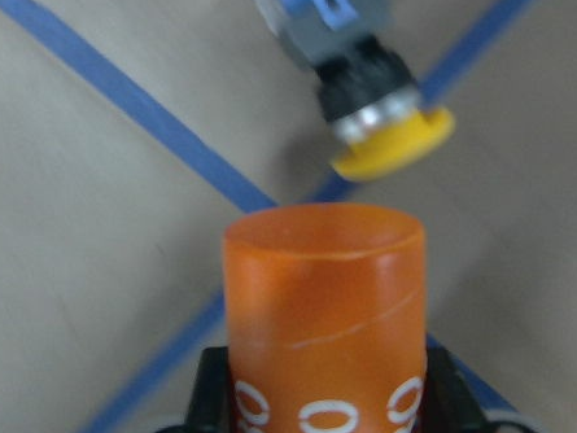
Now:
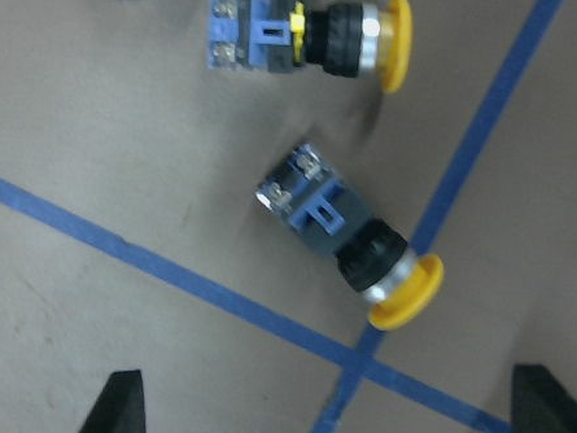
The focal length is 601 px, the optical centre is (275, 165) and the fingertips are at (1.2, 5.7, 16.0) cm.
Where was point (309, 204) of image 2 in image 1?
out of view
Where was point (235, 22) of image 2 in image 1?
out of view
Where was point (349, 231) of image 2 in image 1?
[350, 36]
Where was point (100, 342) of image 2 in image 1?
out of view
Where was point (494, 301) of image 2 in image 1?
[475, 196]
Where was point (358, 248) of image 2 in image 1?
[352, 62]
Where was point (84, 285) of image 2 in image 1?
out of view
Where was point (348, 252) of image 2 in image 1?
[335, 67]
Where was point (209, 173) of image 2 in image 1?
out of view
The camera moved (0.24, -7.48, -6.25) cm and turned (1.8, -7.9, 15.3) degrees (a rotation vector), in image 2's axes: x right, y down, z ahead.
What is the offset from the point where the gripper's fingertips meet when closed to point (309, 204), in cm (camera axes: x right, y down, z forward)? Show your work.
Same point in image 1: out of view, so can't triangulate
Depth ~ 23.5 cm
Right of the camera = (x - centre x) * depth / focal length = (309 - 275) * 23.5 / 601 = 1.3 cm
Down from the camera = (y - centre y) * depth / focal length = (204 - 165) * 23.5 / 601 = 1.5 cm
Offset = (right, down, depth) - fingertips = (1.3, 1.5, 23.5) - (1.2, 5.7, 16.0) = (0.1, -4.2, 7.5) cm
If I closed now, would that point be between the fingertips? no
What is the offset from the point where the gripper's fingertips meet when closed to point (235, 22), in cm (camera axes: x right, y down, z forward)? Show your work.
Same point in image 1: out of view, so can't triangulate
Depth ~ 22.7 cm
Right of the camera = (x - centre x) * depth / focal length = (235 - 275) * 22.7 / 601 = -1.5 cm
Down from the camera = (y - centre y) * depth / focal length = (22 - 165) * 22.7 / 601 = -5.4 cm
Offset = (right, down, depth) - fingertips = (-1.5, -5.4, 22.7) - (1.2, 5.7, 16.0) = (-2.7, -11.1, 6.7) cm
If I closed now, would that point be between the fingertips? no
